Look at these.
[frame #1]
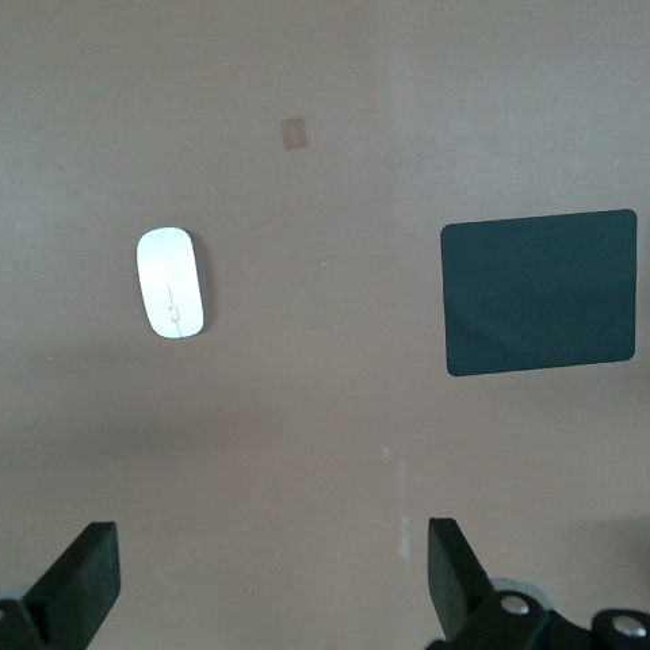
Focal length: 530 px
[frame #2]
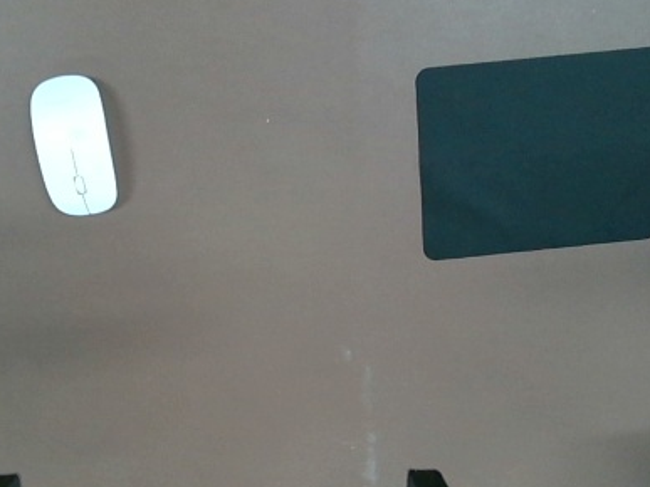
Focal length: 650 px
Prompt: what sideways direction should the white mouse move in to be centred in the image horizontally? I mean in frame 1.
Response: Right

